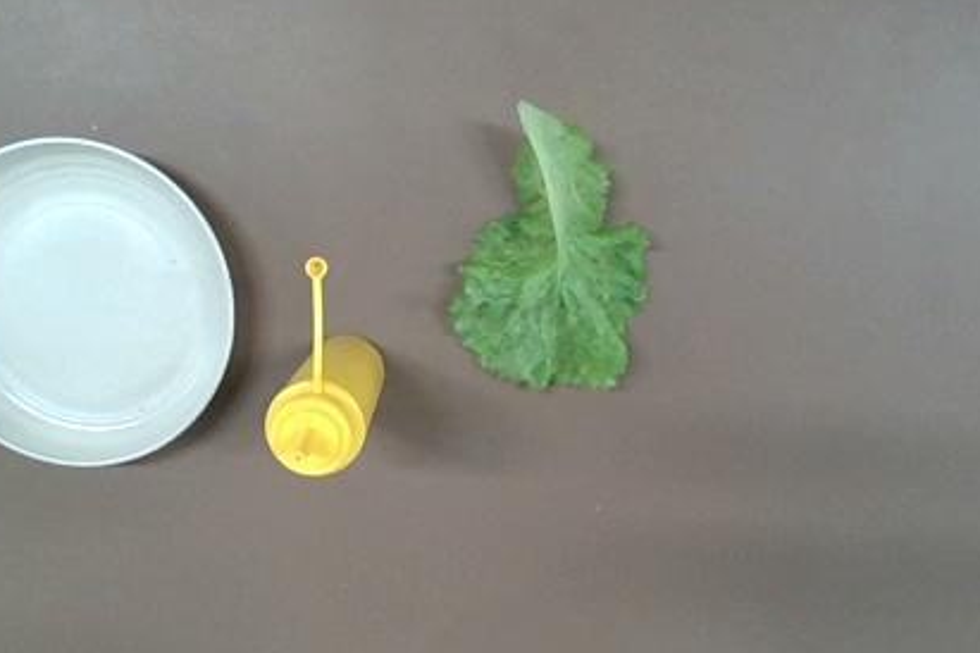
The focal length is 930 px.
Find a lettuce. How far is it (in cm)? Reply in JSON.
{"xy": [551, 272], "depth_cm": 54.3}
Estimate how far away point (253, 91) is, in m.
0.549
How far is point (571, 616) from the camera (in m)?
0.605
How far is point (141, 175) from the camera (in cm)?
54.3
